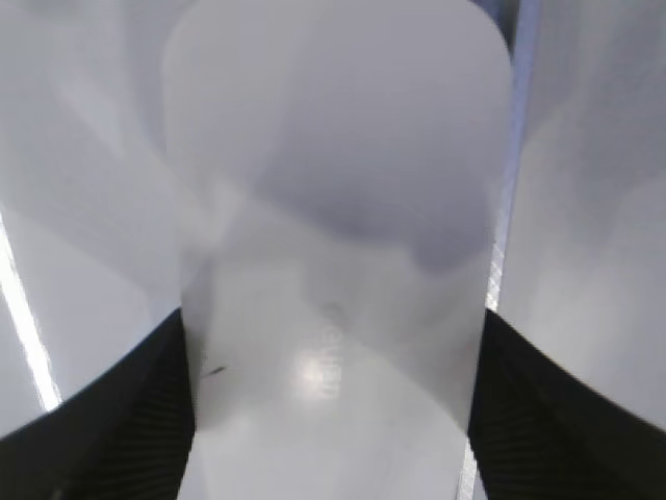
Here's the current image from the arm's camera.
What's the camera's distance to the spot at pixel (319, 397)? (Unit: centimeters) Just the number. Answer: 10.6
Is the spot at pixel (210, 224) in front of the spot at pixel (635, 176), as seen from the camera? Answer: Yes
i need the depth for the spot at pixel (597, 171)
(Unit: centimeters) Just the number. Answer: 13.7
